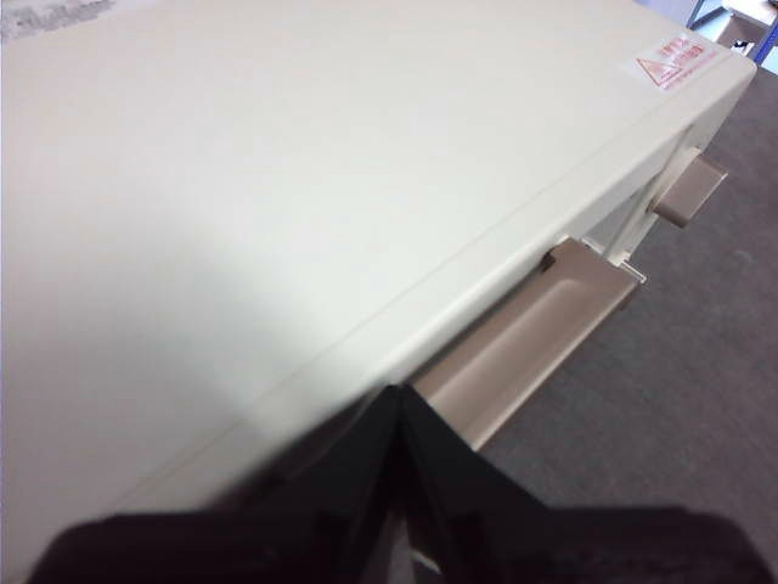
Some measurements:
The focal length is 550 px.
Determine the left-right offset of the handle located at (530, 335) from the fingertips. Answer in mm. Answer in JSON. Positive means left. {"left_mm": -37}
What forward distance along the gripper's axis separates the fingertips from the handle located at (530, 335), in mm? Answer in JSON. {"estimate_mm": 39}
Gripper frame: the handle located at (530, 335)'s up/down offset from the tool axis, in mm? Answer in JSON. Use signs: + is down. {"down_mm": -4}
